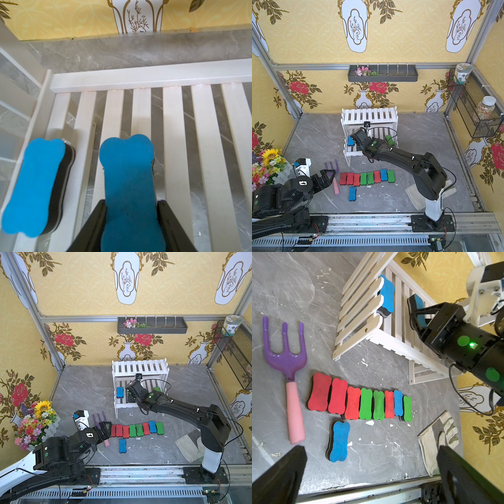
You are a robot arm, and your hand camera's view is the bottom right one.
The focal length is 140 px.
the lone blue eraser at (339,441) depth value ... 29.0 cm
the lone blue eraser at (339,441) est. width ... 3.9 cm
straight-line distance the purple garden fork at (286,354) to the lone blue eraser at (339,441) ... 19.4 cm
